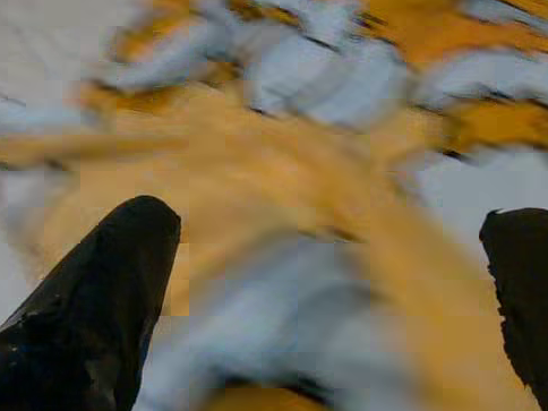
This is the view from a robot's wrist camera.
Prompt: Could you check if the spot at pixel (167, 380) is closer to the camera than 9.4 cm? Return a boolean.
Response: false

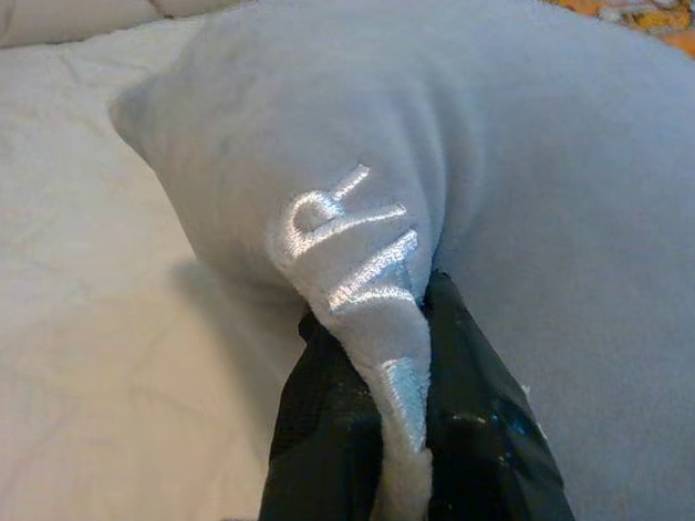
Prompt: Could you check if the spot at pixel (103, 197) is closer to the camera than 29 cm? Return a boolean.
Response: false

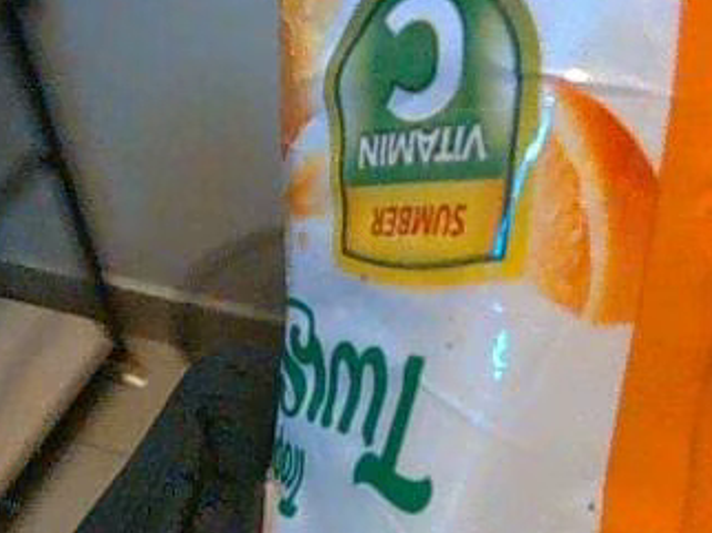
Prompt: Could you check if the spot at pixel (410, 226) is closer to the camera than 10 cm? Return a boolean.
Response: true

